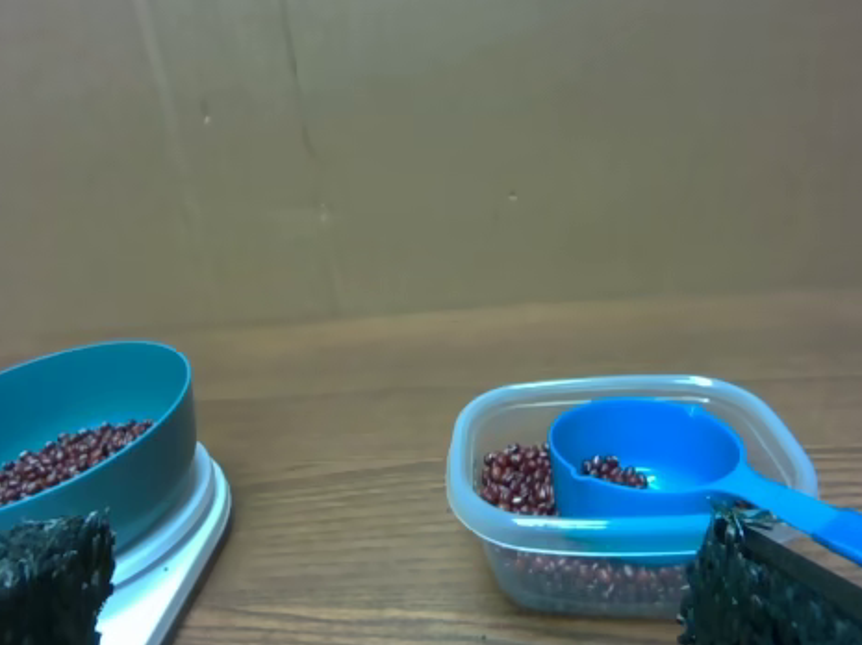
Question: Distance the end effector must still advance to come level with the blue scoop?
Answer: 194 mm

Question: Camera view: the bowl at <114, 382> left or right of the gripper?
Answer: left

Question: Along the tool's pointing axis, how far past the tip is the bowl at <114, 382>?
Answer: 276 mm

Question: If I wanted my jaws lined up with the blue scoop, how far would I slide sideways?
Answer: right 136 mm

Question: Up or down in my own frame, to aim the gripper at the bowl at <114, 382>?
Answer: down

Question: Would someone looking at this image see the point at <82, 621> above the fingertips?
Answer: no

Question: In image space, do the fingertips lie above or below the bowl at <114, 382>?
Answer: below

